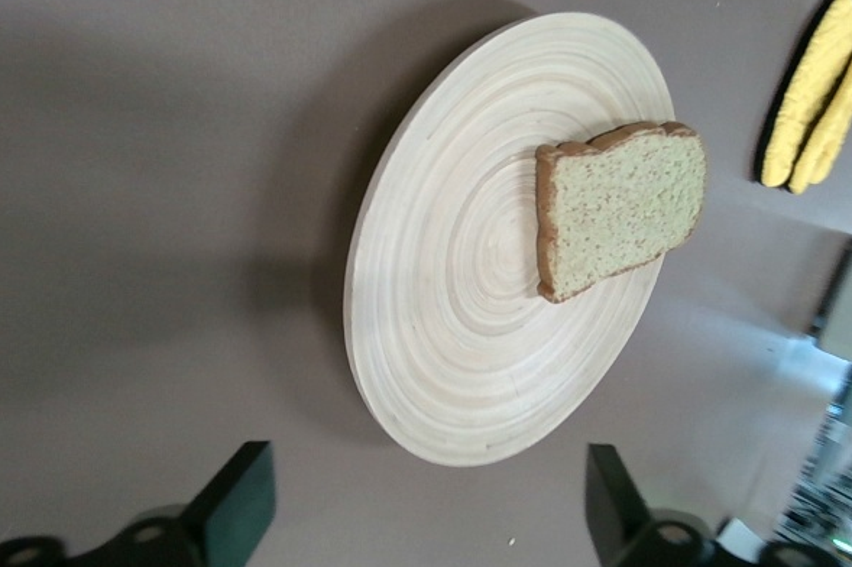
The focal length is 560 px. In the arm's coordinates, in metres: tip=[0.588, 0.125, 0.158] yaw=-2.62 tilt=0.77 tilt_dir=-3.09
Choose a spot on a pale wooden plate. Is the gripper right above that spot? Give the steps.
Pale wooden plate: pixel (467, 366)
Where the gripper would land: (230, 300)
Gap right in the image ≈ 0.142 m
Gap up in the image ≈ -0.094 m
Image right, in the arm's axes = (cos(yaw), sin(yaw)) = (cos(-2.62), sin(-2.62)) = (-0.867, -0.498)
Image up, in the arm's axes = (-sin(yaw), cos(yaw)) = (0.498, -0.867)
Move = gap right × image right + gap up × image up = 0.142 × (-0.867, -0.498) + (-0.094) × (0.498, -0.867) = (-0.170, 0.011) m
New position = tip + move = (0.588, 0.125) + (-0.170, 0.011) = (0.418, 0.136) m
Distance to move = √((-0.170)² + 0.011²) = 0.170 m
Lined up (within 0.02 m)? 0.170 ≥ 0.02, so no
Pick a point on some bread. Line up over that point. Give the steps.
Bread: pixel (619, 195)
Where the gripper would land: (230, 300)
Gap right in the image ≈ 0.264 m
Gap up in the image ≈ 0.008 m
Image right, in the arm's axes = (cos(yaw), sin(yaw)) = (cos(-2.62), sin(-2.62)) = (-0.867, -0.498)
Image up, in the arm's axes = (-sin(yaw), cos(yaw)) = (0.498, -0.867)
Move = gap right × image right + gap up × image up = 0.264 × (-0.867, -0.498) + 0.008 × (0.498, -0.867) = (-0.225, -0.138) m
New position = tip + move = (0.588, 0.125) + (-0.225, -0.138) = (0.363, -0.013) m
Distance to move = √((-0.225)² + (-0.138)²) = 0.264 m
Lined up before moving (within 0.02 m)? 0.264 ≥ 0.02, so no
